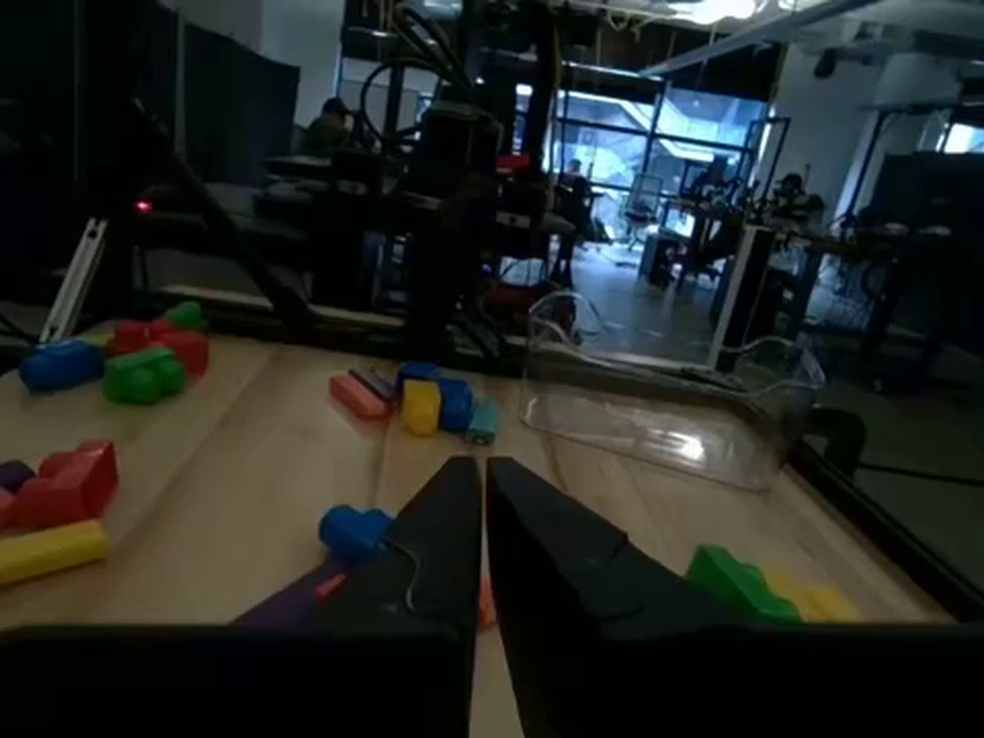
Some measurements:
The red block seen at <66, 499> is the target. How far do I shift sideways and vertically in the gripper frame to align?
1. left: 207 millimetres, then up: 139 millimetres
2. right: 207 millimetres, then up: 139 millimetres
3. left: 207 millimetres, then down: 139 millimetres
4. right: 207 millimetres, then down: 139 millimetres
3
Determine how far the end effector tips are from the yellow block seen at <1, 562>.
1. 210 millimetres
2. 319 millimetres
2
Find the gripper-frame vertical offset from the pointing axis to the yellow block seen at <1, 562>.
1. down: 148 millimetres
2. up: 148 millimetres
1
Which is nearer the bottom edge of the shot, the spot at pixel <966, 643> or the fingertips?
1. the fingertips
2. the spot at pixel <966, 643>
2
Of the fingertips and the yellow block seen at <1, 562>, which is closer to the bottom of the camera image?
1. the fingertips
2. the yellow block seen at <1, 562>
2
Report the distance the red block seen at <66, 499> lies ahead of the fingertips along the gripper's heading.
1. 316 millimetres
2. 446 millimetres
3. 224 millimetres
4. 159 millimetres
3
